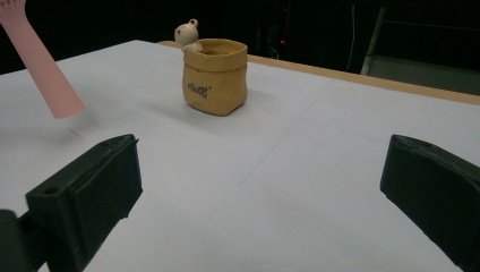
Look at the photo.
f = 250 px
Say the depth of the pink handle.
about 25.2 centimeters
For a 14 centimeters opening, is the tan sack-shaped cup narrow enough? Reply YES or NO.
YES
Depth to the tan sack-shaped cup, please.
about 28.5 centimeters
